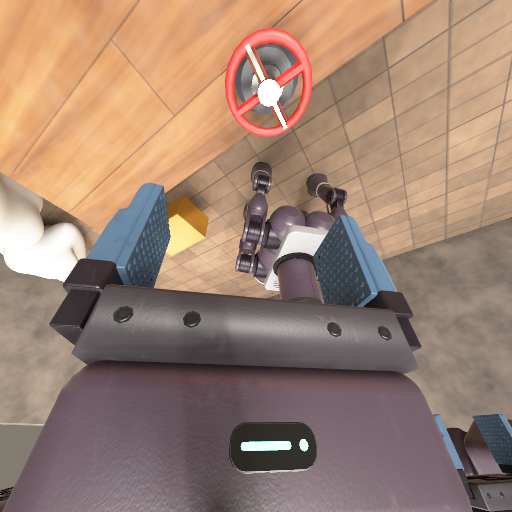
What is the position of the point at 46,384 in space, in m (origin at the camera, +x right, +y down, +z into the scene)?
(-1.376, 0.844, 1.431)

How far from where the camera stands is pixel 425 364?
138.9 cm

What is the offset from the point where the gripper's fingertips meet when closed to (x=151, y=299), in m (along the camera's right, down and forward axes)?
(-0.027, 0.030, -0.068)

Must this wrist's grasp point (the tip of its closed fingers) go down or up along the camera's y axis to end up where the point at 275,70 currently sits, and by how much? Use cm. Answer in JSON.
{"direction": "up", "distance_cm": 22.3}

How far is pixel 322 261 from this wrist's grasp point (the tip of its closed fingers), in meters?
0.050

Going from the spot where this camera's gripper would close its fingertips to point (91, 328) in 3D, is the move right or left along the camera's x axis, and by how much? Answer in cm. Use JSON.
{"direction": "left", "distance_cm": 3.8}

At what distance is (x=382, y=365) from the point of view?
64 mm

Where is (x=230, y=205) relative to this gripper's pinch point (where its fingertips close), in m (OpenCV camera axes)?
(-0.166, -0.318, 1.318)

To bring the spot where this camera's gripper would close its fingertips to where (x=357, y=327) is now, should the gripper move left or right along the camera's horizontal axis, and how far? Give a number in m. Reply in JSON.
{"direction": "right", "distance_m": 0.036}

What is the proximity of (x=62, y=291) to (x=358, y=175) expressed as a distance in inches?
89.42

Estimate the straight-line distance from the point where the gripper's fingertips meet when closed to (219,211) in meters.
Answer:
1.406

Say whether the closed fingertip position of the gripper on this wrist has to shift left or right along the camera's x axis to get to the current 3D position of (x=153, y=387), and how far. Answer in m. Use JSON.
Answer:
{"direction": "left", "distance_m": 0.020}

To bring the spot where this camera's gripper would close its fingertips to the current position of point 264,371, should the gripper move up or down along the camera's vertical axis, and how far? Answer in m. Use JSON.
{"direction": "down", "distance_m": 0.048}

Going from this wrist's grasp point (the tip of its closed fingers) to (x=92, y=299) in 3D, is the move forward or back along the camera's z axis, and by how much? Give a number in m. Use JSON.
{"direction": "back", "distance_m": 0.064}

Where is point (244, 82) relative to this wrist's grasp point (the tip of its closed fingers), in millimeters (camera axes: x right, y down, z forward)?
(-13, -225, 175)

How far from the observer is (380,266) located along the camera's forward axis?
101 millimetres

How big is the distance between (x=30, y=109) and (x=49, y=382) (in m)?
1.835

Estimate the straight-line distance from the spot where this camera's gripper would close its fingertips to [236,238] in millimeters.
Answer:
1567

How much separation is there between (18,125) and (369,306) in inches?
22.99

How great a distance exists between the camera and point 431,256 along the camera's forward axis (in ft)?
5.609
